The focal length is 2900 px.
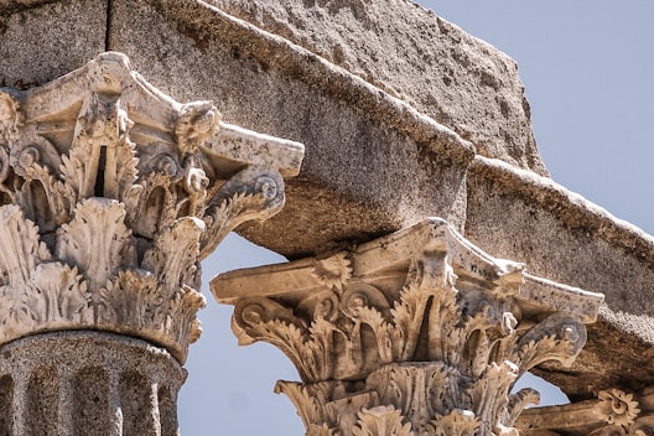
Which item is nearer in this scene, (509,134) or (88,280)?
(88,280)

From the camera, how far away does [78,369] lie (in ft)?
57.3

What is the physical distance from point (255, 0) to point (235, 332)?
2.79m

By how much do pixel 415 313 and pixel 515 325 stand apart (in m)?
0.97

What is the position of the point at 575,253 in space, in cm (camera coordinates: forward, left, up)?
(2185, -187, -27)

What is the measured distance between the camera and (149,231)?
707 inches

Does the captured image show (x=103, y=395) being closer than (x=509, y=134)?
Yes

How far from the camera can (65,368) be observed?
17.4 m

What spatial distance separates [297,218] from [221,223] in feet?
4.98

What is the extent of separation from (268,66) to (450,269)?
1.98 meters

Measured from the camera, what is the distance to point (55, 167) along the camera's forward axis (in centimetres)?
1779

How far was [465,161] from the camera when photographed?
2080 cm

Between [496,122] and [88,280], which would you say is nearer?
[88,280]

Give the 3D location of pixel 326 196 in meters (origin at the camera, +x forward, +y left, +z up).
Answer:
(19.54, 0.00, 0.15)

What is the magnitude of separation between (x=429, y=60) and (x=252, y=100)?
234 centimetres

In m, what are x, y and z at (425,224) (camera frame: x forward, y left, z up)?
(19.74, -0.67, -0.05)

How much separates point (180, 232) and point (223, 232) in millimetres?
540

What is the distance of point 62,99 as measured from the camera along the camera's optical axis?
17717mm

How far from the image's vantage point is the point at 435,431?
2001 cm

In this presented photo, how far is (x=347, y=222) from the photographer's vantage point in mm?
19877

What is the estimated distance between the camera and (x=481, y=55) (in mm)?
21547
